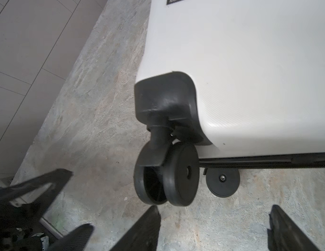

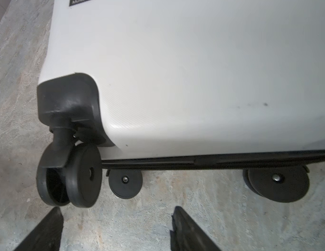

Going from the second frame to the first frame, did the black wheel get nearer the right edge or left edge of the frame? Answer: right edge
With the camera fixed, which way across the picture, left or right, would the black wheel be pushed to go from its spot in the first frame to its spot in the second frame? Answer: left
